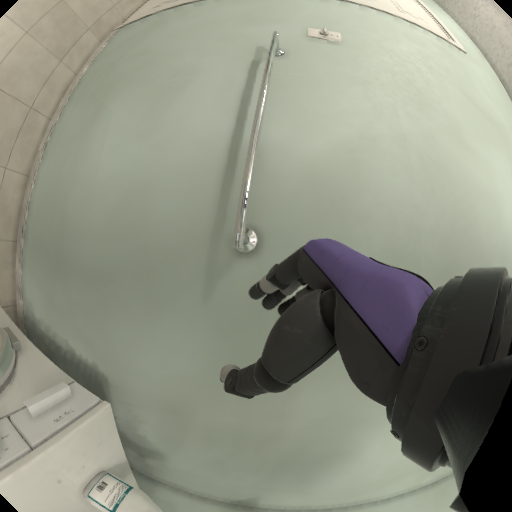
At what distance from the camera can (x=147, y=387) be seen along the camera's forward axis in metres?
0.42

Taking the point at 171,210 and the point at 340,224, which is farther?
the point at 171,210

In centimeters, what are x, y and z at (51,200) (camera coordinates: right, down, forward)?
(-74.1, -20.1, 48.6)

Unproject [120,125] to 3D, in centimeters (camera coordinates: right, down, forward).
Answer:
(-40.8, -39.3, 45.5)

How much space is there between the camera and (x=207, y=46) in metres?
0.44

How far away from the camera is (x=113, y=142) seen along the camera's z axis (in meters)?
0.46

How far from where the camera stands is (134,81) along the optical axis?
46.3 cm

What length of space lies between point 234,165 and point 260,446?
68.3 cm

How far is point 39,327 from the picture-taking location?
1.597 feet

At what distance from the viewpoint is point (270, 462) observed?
14.99 inches

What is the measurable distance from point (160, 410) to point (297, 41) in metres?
1.15

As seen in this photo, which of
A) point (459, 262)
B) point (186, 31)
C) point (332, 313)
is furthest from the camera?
point (186, 31)

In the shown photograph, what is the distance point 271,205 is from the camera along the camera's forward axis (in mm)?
400

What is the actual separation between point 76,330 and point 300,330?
0.71 meters

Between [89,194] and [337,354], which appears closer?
[337,354]

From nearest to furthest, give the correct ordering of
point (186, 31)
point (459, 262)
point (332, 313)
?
point (332, 313), point (459, 262), point (186, 31)

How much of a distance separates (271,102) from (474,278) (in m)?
0.53

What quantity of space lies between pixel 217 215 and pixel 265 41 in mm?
604

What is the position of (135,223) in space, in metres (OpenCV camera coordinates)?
(-0.282, -0.076, 0.433)

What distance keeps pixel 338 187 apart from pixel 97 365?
0.79 metres

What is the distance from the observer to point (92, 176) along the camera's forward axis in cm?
45.9

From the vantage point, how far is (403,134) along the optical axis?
1.213 ft
